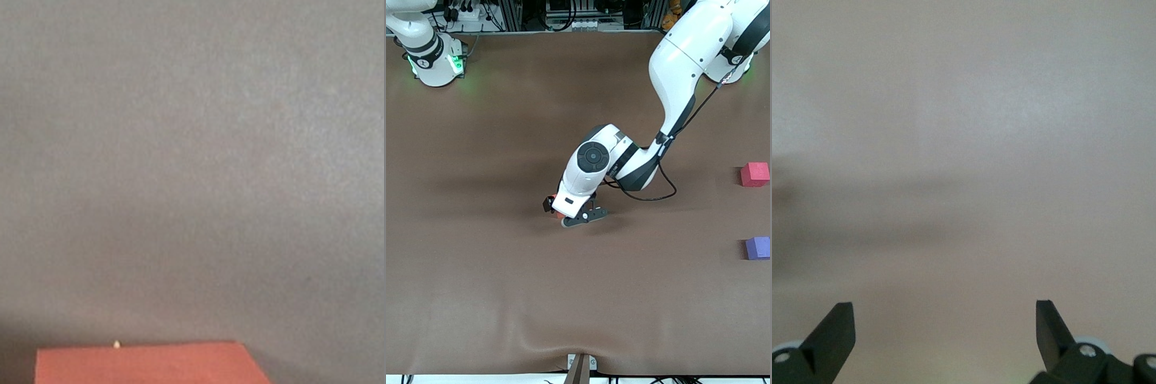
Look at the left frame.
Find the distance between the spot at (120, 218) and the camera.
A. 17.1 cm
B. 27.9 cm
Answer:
A. 17.1 cm
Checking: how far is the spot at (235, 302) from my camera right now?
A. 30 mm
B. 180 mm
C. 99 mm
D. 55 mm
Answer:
B. 180 mm
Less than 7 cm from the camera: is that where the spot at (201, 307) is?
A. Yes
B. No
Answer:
B. No
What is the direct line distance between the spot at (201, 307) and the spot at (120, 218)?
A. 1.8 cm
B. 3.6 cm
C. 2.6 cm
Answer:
B. 3.6 cm
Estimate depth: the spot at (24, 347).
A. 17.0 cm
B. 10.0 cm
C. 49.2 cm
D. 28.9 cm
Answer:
A. 17.0 cm
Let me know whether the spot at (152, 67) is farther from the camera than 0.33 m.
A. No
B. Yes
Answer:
A. No
